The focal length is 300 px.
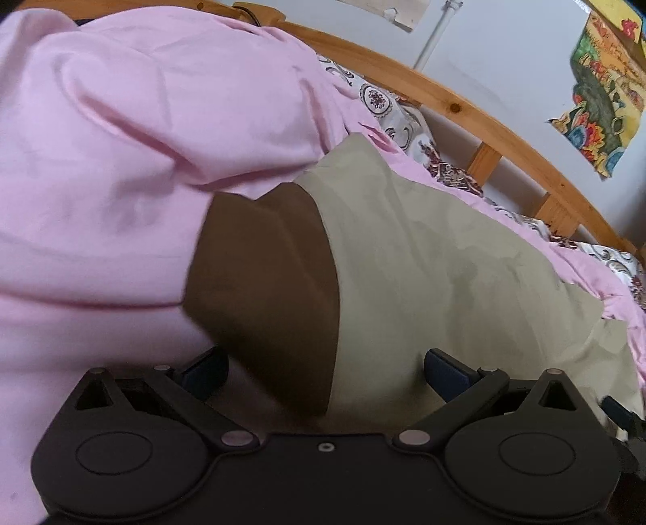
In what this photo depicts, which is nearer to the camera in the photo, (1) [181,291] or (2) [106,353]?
(2) [106,353]

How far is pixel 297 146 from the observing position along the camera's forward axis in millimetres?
225

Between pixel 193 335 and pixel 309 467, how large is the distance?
9.0 cm

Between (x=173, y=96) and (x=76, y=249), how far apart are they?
104 millimetres

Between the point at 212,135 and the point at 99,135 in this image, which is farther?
the point at 212,135

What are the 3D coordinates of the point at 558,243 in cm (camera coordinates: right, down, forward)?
(45.2, -6.8, 46.7)

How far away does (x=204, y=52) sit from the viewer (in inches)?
6.79

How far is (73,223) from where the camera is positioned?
92mm

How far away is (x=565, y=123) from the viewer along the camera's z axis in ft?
1.42

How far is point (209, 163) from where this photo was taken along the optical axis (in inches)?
6.07

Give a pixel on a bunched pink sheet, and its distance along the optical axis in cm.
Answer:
(141, 161), 12.2 cm

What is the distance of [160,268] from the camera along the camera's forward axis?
0.12 meters

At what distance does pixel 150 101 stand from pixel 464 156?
543mm

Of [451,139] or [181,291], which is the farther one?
[451,139]

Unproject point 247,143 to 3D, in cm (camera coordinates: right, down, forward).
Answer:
(-5.2, -8.5, 17.5)

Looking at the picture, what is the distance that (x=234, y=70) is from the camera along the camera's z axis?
18.1 centimetres

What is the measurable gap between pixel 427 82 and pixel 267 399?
0.54 m

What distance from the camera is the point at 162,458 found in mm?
47
